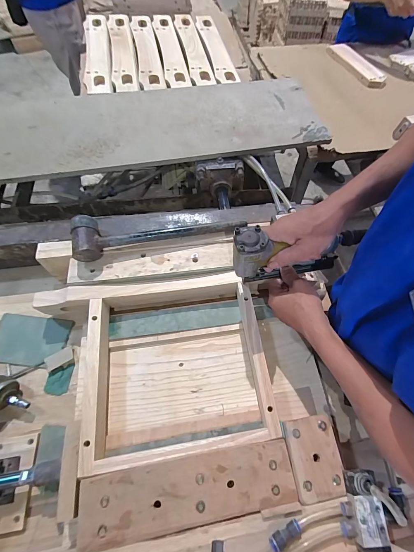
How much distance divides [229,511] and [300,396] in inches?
8.03

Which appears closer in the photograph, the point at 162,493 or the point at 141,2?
the point at 162,493

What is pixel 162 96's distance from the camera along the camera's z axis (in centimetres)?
74.7

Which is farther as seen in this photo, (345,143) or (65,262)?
(345,143)

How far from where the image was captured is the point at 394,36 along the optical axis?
1.16 m

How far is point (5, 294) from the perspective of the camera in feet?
2.01

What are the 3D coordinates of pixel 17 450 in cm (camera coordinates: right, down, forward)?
(-29.1, 27.6, 45.3)

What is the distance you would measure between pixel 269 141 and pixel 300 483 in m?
0.67

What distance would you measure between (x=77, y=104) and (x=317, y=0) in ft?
6.42

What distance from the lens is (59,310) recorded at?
54.7cm

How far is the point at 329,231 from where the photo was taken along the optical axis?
1.221 ft

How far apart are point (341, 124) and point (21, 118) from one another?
3.246 ft

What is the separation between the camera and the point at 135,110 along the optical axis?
2.392ft

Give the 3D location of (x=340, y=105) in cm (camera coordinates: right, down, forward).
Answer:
(50.0, -62.6, 98.0)

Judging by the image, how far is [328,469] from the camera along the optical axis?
35.4 centimetres

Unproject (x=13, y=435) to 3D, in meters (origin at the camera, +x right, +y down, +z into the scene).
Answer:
(-0.306, 0.260, 0.470)

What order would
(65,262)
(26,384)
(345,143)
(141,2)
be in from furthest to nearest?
(141,2) > (345,143) > (65,262) > (26,384)

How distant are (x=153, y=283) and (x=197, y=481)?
32.4 centimetres

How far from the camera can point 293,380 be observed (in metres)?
0.48

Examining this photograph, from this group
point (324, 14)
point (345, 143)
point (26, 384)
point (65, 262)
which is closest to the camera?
point (26, 384)

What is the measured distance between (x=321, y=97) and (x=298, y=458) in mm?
1157

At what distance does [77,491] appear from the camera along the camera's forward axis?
1.220 feet

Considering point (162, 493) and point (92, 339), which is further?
point (92, 339)
